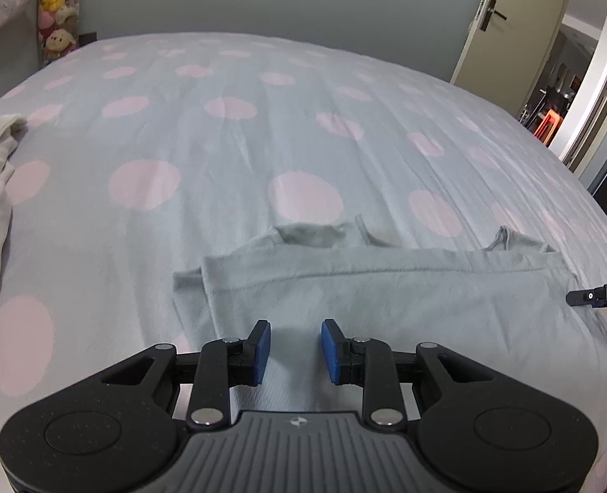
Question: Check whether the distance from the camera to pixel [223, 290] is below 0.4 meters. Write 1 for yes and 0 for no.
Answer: 1

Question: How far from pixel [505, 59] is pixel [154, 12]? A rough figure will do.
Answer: They're about 2.2 meters apart.

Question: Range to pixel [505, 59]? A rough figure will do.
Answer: It's 1.4 meters away.

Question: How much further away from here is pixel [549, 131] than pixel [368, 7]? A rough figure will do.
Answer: Just about 1.1 meters.

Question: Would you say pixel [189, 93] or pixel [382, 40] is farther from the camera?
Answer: pixel [382, 40]

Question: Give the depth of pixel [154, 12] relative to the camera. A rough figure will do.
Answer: It's 1.2 meters away.

